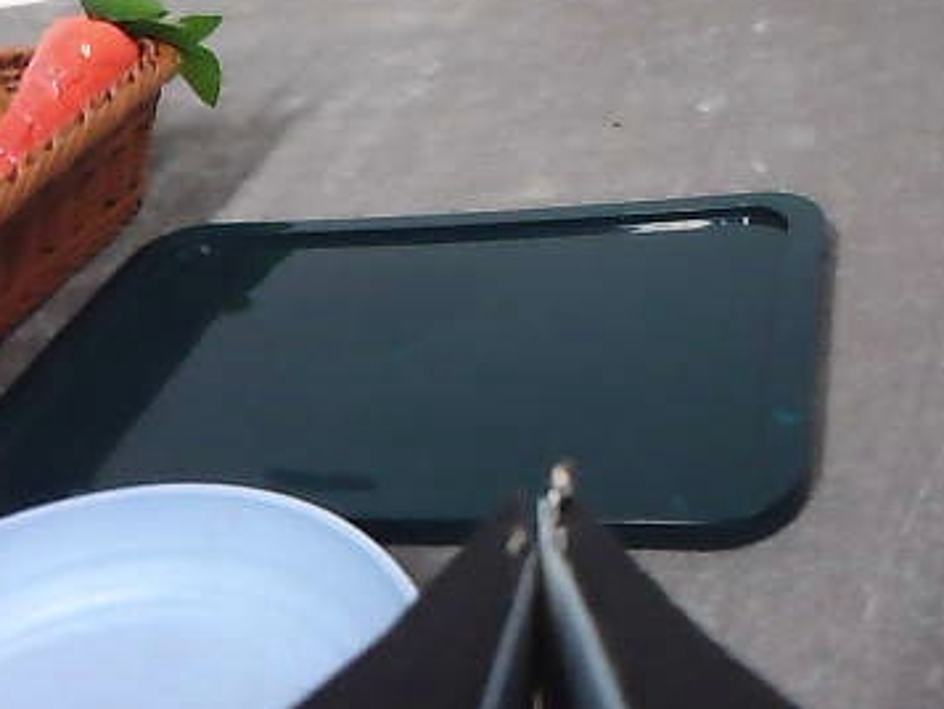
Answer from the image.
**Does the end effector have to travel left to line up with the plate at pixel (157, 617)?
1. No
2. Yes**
2

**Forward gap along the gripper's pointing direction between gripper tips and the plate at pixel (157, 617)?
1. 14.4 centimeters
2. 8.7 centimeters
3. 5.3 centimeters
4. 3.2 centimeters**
1

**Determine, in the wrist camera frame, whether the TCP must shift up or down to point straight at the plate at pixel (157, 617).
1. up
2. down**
2

